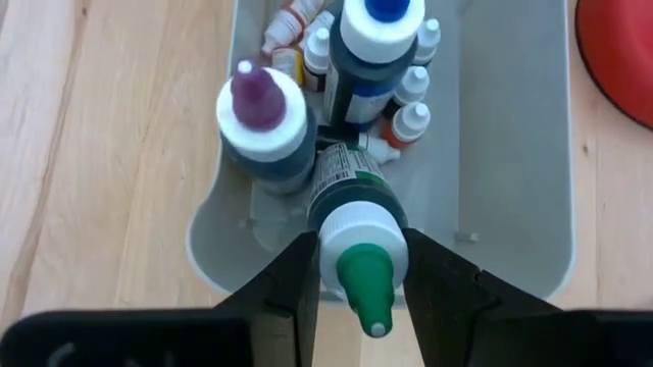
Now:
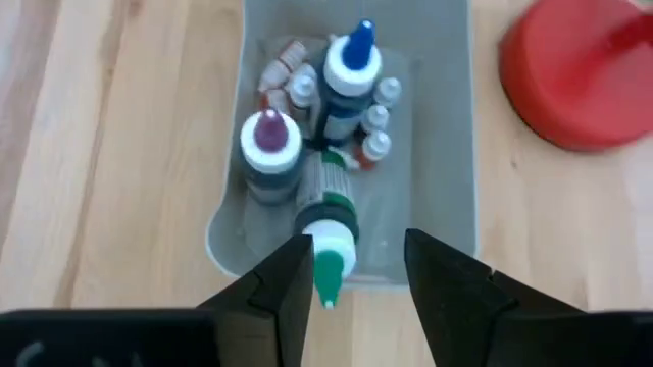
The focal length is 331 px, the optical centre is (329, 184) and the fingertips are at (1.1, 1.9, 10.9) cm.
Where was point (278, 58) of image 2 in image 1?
[286, 7]
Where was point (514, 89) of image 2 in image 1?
[595, 47]
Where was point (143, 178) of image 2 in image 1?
[117, 145]
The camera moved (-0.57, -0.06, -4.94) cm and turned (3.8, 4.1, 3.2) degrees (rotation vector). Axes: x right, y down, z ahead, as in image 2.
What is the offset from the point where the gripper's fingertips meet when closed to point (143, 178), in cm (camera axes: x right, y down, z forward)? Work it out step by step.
Match in image 1: (117, 145)
Lens distortion: small
With the camera's turn undone = (117, 145) rotated by (-3.8, -4.1, -3.2) degrees = (82, 179)
Shift in x = 82 - 143 = -61 px
Pixels from centre = 82 - 329 = -247 px
Depth = (focal length * move right - pixels from centre * move ahead) / shift = (331 * (-0.57) - (-247) * (-4.94)) / (-61) = (-188.67 - 1220.18) / (-61) = -1408.85 / (-61) = 23.1 cm
Right of the camera = (x - centre x) * depth / focal length = (143 - 329) * 23.1 / 331 = -13.0 cm
Down from the camera = (y - centre y) * depth / focal length = (178 - 184) * 23.1 / 331 = -0.4 cm
Offset = (right, down, depth) - fingertips = (-13.0, -0.4, 23.1) - (1.1, 1.9, 10.9) = (-14.1, -2.3, 12.2) cm
Would closing now pinch that exact spot? no
